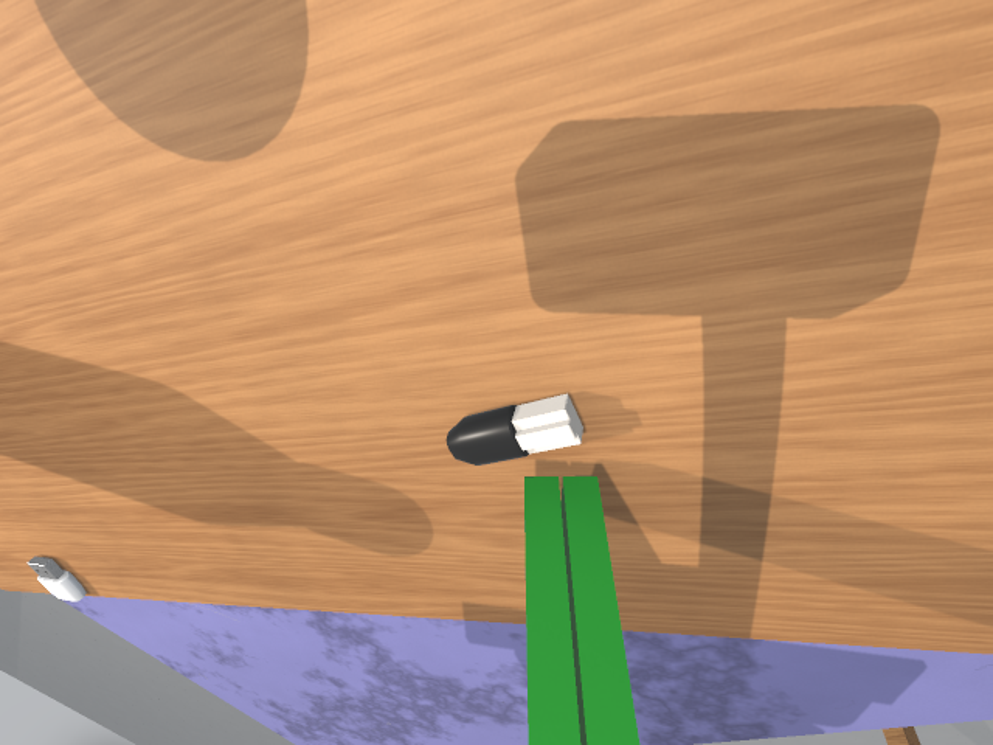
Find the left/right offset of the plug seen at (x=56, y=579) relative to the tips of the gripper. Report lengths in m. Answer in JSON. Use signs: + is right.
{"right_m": -0.249}

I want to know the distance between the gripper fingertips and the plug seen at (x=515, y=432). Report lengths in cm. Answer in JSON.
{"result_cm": 2.6}

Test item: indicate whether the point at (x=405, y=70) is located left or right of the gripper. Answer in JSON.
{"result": "left"}

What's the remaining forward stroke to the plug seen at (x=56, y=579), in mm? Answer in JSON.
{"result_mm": 42}

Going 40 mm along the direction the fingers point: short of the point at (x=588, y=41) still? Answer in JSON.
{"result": false}

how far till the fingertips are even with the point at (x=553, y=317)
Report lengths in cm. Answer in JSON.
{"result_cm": 1.5}

